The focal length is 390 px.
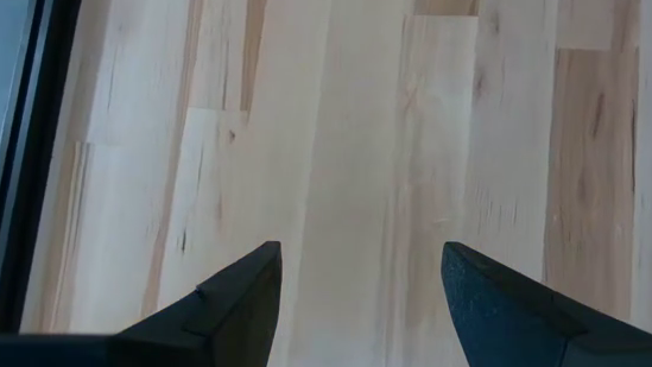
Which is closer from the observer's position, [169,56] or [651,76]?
[651,76]

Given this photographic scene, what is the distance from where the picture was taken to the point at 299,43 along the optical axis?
25.0 cm

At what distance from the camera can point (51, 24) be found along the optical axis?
10.65 inches

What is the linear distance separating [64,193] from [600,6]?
35.6 cm

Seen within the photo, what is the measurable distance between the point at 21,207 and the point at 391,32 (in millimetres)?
266

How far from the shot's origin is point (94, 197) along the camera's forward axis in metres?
0.259

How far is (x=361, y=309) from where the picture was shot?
8.71 inches

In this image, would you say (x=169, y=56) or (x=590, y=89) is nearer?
(x=590, y=89)

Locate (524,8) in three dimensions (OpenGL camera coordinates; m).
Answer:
(0.118, 0.104, -0.227)

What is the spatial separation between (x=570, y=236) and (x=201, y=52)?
25.3 cm

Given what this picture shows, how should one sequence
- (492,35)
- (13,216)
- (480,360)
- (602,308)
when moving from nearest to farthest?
1. (480,360)
2. (602,308)
3. (492,35)
4. (13,216)

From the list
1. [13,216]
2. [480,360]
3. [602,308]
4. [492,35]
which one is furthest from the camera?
[13,216]

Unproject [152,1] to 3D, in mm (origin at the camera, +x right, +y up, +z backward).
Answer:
(-121, 127, -273)

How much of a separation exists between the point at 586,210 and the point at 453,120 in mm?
88

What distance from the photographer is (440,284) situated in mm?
215

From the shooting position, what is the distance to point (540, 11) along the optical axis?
0.225 meters

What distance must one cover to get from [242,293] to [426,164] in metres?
0.173

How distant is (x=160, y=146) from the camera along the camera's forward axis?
10.10 inches

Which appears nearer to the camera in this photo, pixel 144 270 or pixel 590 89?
pixel 590 89

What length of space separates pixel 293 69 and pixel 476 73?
0.112 metres

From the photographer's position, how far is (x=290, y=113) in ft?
0.801

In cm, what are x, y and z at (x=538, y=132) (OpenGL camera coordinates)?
(12.1, 2.9, -21.6)

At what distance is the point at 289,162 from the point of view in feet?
0.788
